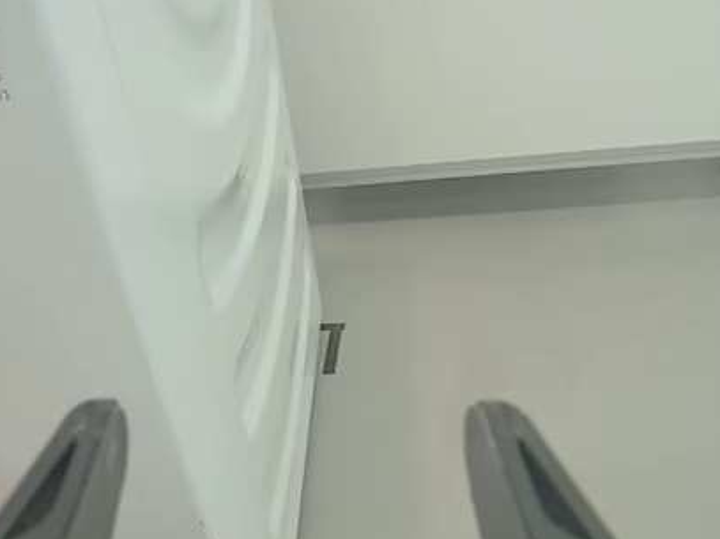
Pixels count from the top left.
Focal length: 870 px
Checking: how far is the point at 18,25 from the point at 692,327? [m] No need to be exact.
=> 0.68 metres
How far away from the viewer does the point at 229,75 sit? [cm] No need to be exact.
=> 52 centimetres
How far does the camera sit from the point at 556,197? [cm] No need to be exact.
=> 102 centimetres
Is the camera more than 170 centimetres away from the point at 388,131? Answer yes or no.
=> no
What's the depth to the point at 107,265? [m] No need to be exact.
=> 0.32 metres
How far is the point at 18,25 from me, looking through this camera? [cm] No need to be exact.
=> 27 centimetres
